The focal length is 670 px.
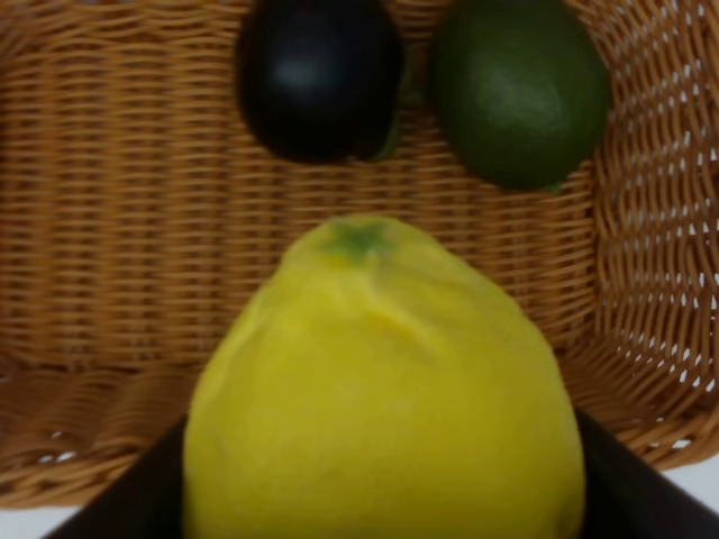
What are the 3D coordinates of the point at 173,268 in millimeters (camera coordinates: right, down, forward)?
(-73, -2, 266)

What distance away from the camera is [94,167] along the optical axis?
26.4cm

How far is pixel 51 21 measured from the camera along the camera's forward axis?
0.253 m

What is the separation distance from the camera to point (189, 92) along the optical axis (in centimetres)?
26.9

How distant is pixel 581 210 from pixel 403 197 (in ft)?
0.246

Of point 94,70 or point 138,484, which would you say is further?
point 94,70

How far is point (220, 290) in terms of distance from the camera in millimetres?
267

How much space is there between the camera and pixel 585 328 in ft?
0.923

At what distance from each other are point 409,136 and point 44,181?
5.64 inches

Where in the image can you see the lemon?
[382,392]

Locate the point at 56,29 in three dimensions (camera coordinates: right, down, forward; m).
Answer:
(-0.114, -0.091, 0.256)

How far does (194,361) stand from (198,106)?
0.329 ft

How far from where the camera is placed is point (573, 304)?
0.921ft

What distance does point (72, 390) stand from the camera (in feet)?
0.805

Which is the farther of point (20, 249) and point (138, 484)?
point (20, 249)

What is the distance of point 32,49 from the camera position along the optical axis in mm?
258

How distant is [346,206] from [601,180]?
106mm
